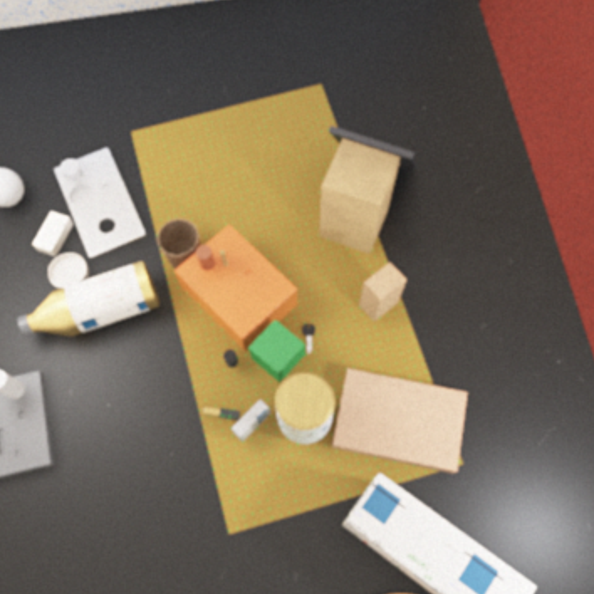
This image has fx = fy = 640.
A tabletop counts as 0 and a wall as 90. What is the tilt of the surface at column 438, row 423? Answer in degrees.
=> 0
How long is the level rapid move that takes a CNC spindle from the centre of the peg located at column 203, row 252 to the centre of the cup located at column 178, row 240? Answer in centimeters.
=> 6
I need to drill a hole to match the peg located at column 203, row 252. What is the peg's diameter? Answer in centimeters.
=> 2
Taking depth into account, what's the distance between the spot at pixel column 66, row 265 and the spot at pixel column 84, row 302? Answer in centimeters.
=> 12
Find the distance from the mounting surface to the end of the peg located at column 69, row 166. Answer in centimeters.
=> 2
